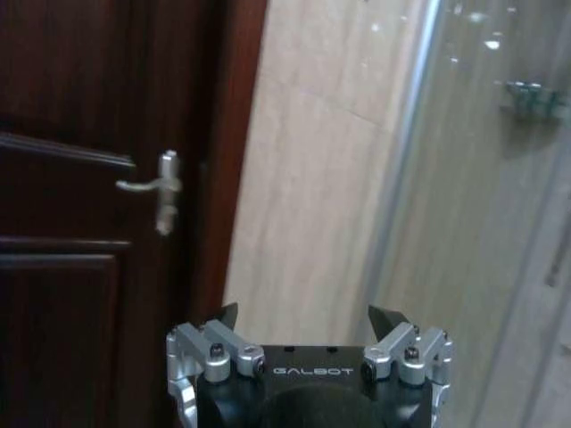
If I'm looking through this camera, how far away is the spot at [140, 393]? Somewhere near 778 mm.
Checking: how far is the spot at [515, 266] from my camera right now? It's roughly 704 mm from the lens.
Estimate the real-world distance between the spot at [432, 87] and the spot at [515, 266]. It comes to 461 mm.
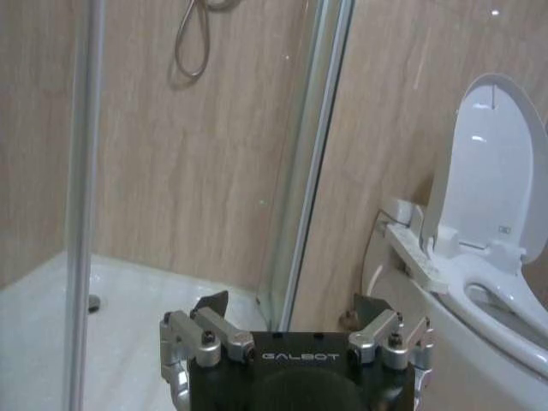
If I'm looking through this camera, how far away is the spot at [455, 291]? Somewhere near 830 mm.
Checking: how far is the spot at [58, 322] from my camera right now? It's roughly 852 mm from the lens.
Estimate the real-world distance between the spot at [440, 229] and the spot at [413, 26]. It comes to 646 mm.
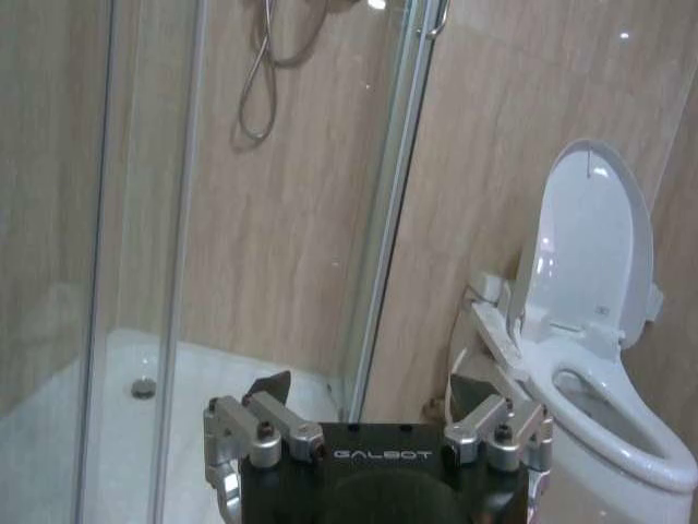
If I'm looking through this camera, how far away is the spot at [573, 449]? Somewhere near 847 mm.
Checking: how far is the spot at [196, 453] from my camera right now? It's roughly 967 mm from the lens.
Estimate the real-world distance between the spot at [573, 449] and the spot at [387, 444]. It comes to 909 mm.
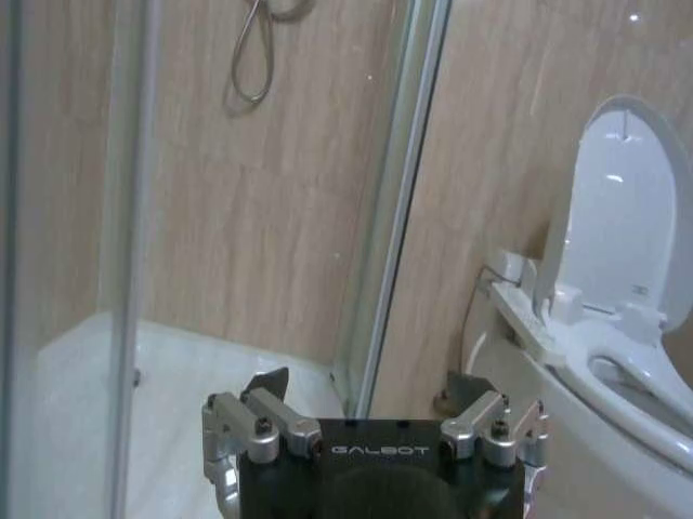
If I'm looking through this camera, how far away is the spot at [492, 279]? Somewhere near 1134 mm.
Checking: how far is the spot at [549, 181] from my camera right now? It's roughly 1244 mm from the lens.
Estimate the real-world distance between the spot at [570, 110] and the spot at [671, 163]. It comes to 320 mm.
